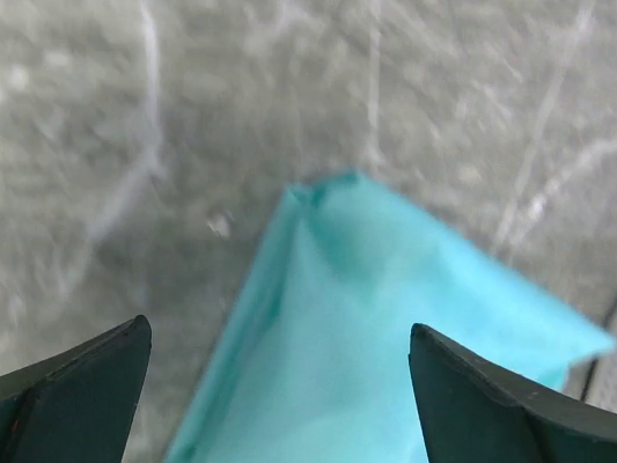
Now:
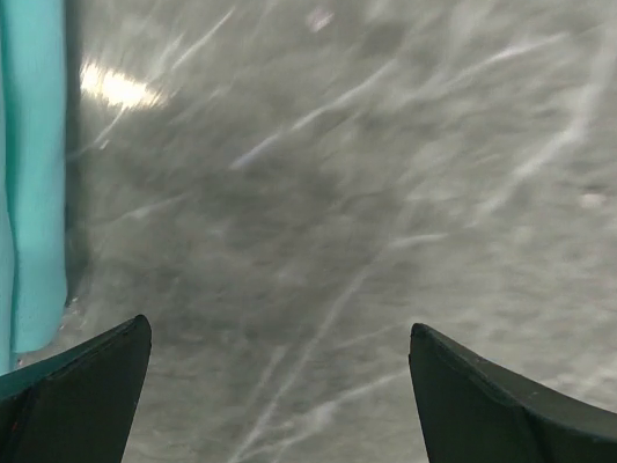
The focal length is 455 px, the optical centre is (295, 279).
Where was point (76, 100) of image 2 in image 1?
out of view
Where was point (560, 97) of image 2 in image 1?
[106, 129]
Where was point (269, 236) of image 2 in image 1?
out of view
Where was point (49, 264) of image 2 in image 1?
out of view
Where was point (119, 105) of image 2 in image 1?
out of view
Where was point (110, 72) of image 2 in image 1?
out of view
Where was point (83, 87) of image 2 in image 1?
out of view
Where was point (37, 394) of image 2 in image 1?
on the gripper
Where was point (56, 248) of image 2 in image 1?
out of view
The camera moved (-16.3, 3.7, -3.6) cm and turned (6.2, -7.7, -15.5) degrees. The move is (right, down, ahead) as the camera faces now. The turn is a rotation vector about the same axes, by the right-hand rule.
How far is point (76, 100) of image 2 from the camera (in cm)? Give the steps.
Match in image 1: out of view, so can't triangulate
Depth by eye ≈ 16.1 cm
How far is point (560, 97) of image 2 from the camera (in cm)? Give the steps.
Match in image 1: (106, 129)
Lens distortion: small
With the camera's turn undone = (106, 129) rotated by (-6.2, 7.7, 15.5) degrees = (215, 153)
Disparity in x = 215 − 560 = -345 px
Pixels from centre = 215 − 295 = -80 px
Depth = (focal length × move right − pixels from centre × move ahead) ÷ disparity = (455 × (-16.3) − (-80) × (-3.6)) ÷ (-345) = (-7416.5 − 288) ÷ (-345) = -7704.5 ÷ (-345) = 22.3 cm
